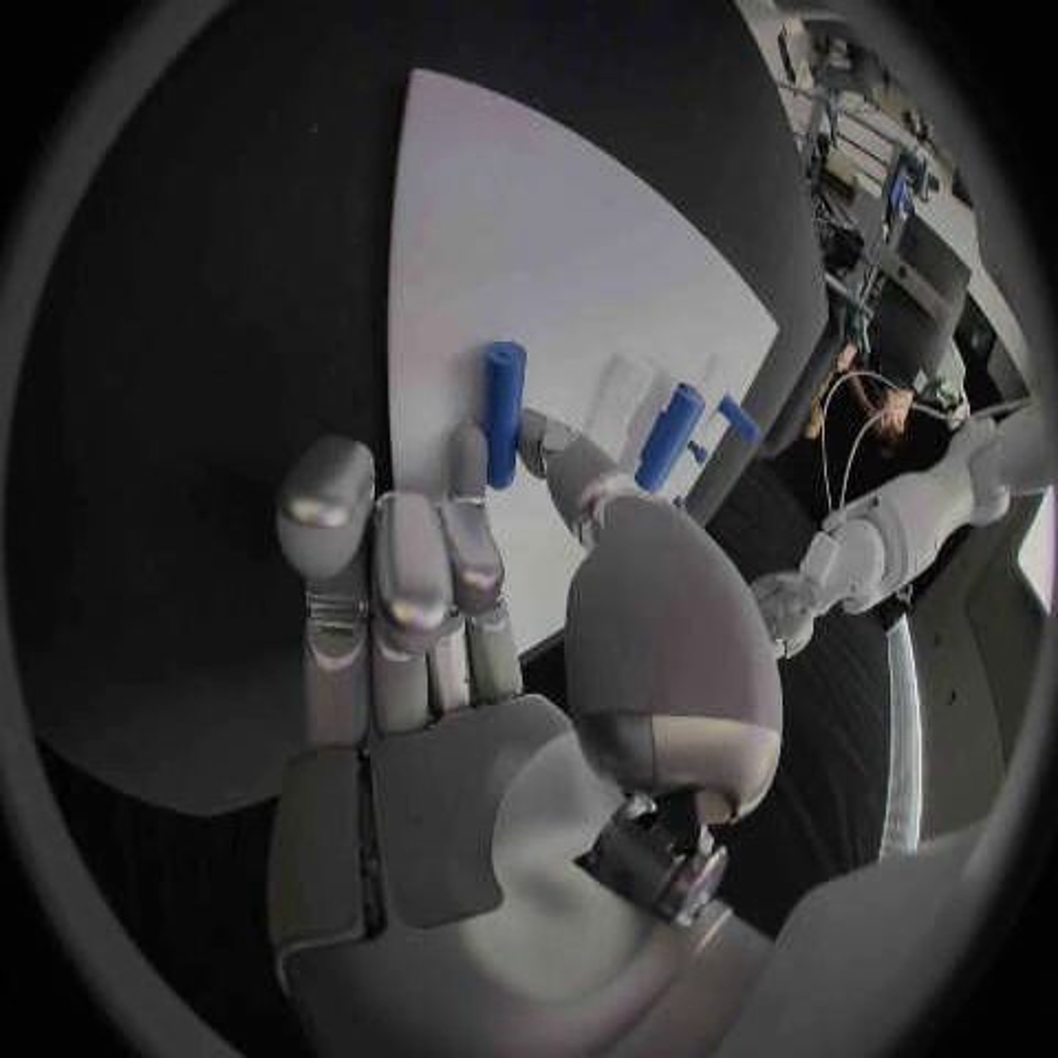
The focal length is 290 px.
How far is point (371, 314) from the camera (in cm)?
7.7
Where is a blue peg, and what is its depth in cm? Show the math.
Pixel: (501, 411)
Edges: (500, 488), (505, 342)
Span in the image = sqrt((505 - 500)^2 + (488 - 342)^2) = 146 px
Physical span ≈ 5.6 cm
Distance = focal length * physical span / span in the image = 290 * 5.6 / 146 = 11.1 cm
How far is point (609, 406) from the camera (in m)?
0.157
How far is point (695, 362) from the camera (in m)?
0.181
